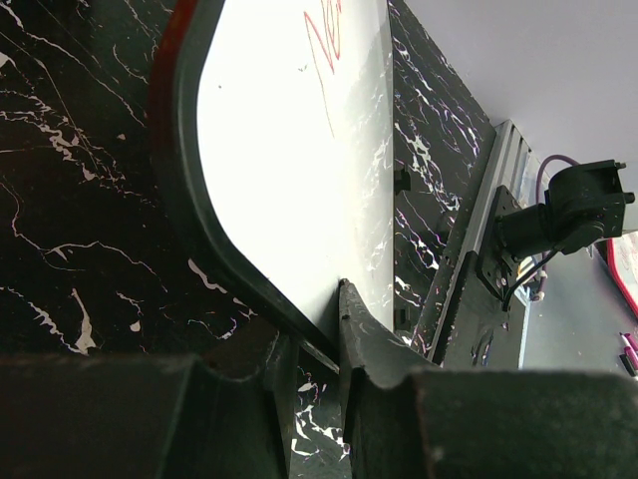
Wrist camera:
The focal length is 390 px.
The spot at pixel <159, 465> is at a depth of 3.1 cm.
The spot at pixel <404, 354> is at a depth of 8.7 cm.
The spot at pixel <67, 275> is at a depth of 21.3 cm.
